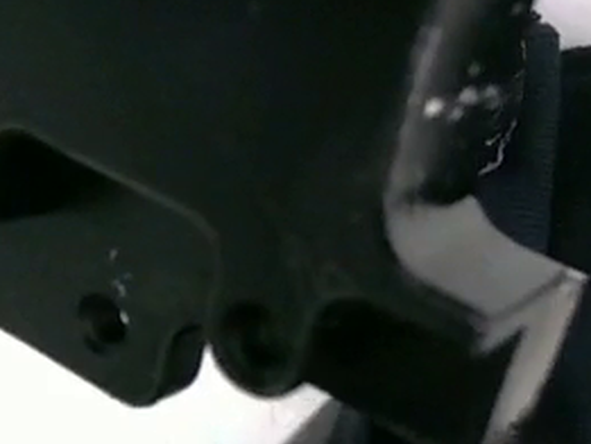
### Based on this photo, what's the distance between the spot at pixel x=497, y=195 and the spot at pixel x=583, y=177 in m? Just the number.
0.016

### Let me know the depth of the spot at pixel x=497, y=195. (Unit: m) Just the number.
0.138

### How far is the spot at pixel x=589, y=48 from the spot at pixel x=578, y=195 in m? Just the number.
0.025

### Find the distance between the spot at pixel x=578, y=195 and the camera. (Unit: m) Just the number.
0.142

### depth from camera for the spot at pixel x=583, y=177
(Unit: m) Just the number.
0.142

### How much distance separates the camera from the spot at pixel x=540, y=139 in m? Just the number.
0.138

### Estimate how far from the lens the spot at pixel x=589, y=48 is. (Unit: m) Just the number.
0.146

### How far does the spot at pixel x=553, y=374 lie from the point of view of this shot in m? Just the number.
0.143

